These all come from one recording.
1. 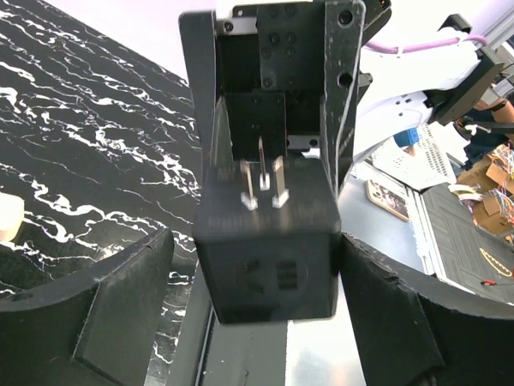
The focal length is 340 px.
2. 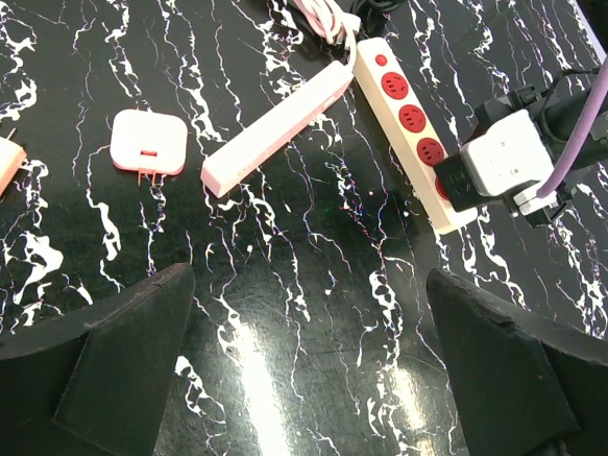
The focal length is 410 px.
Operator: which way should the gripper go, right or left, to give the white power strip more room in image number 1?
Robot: right
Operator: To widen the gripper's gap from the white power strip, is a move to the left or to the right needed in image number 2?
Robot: left
